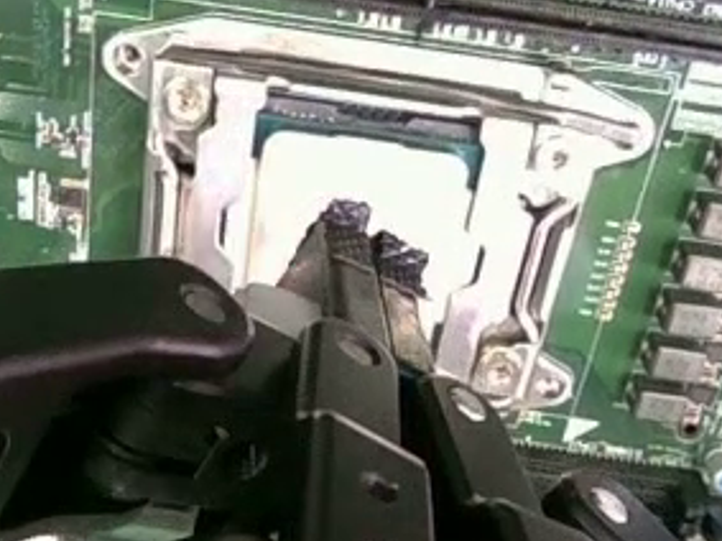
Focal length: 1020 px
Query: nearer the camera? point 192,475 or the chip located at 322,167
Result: Point 192,475 is closer.
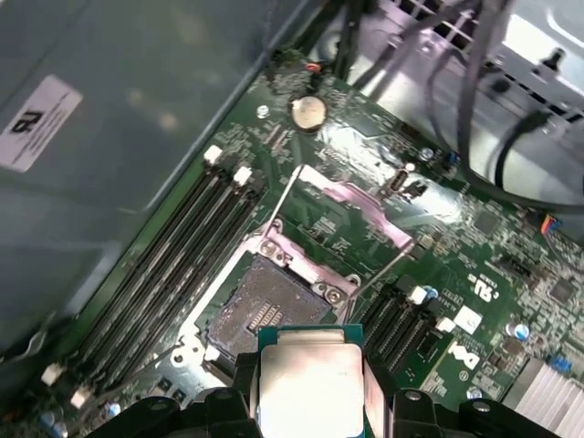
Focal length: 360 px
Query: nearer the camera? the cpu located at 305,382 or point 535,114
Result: The cpu located at 305,382 is closer.
